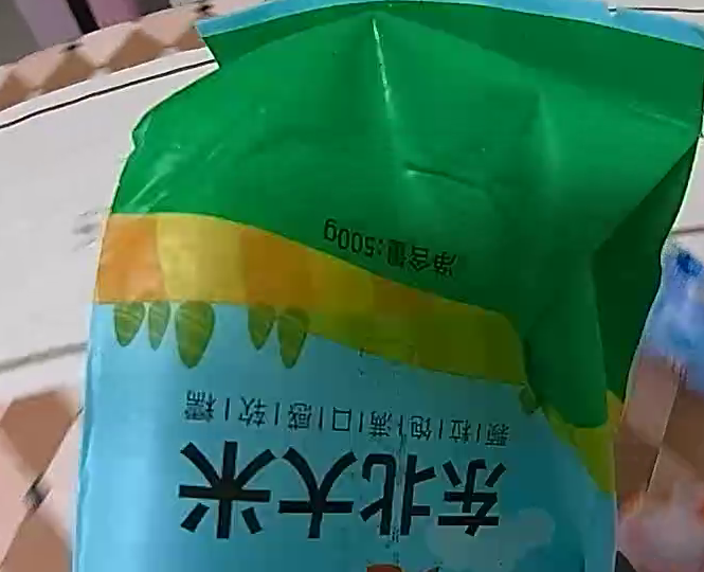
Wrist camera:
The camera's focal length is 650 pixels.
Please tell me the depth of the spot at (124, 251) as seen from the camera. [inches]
approx. 3.5 in
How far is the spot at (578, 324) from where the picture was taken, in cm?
approx. 10.3 cm
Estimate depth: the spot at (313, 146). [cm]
approx. 9.4 cm
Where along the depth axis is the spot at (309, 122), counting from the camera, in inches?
approx. 3.7 in
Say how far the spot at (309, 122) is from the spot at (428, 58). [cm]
approx. 2.2 cm
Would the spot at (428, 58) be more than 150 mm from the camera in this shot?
no
